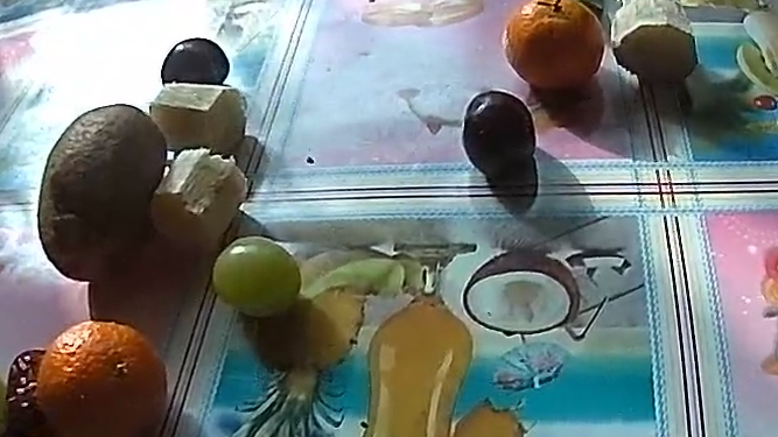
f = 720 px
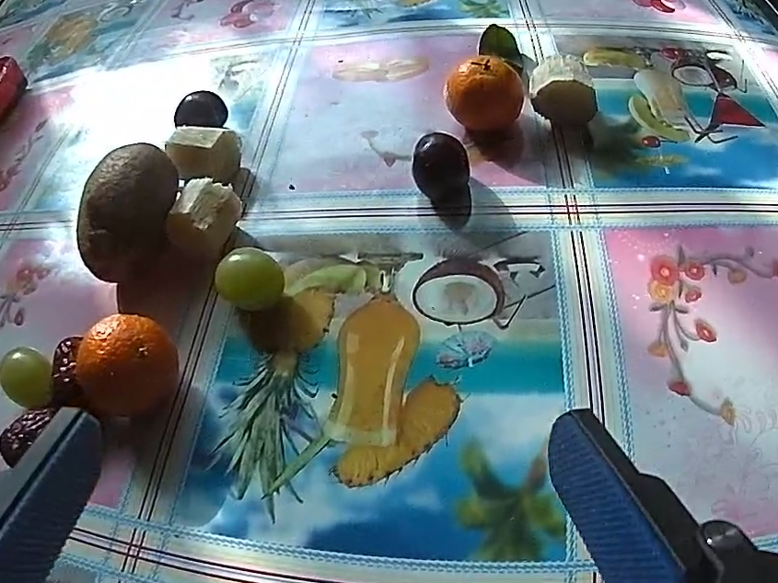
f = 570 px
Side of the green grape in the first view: left.
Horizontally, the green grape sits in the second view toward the left.
